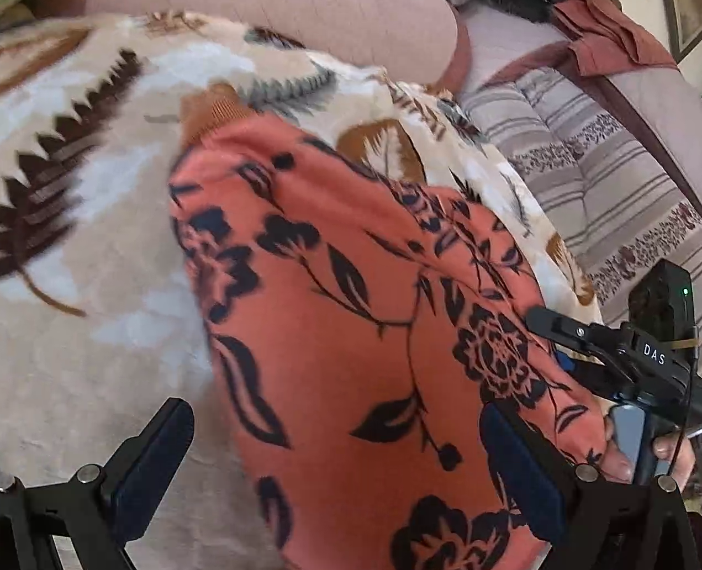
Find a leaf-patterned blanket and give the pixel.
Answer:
[32,211]

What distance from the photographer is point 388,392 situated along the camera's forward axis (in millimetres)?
108

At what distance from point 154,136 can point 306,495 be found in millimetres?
207

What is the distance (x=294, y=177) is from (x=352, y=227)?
0.037 m

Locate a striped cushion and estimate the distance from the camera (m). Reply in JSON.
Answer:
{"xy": [612, 189], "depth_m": 0.482}

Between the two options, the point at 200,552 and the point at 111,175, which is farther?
the point at 111,175

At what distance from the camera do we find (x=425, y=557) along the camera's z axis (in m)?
0.081

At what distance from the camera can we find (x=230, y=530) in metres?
0.095

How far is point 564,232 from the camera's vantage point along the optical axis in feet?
1.657

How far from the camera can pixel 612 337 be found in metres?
0.156

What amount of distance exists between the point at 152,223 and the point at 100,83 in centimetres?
14.7

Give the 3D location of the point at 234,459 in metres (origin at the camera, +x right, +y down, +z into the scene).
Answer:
(-0.045, 0.067, 0.113)

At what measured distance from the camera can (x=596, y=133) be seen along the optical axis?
52.0 centimetres

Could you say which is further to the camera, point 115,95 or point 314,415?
point 115,95

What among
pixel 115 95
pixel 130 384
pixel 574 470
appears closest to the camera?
pixel 574 470

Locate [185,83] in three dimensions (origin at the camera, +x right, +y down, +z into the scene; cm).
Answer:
(-12.7, -16.1, 21.0)

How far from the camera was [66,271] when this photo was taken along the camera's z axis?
108 millimetres

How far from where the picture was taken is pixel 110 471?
0.061 meters
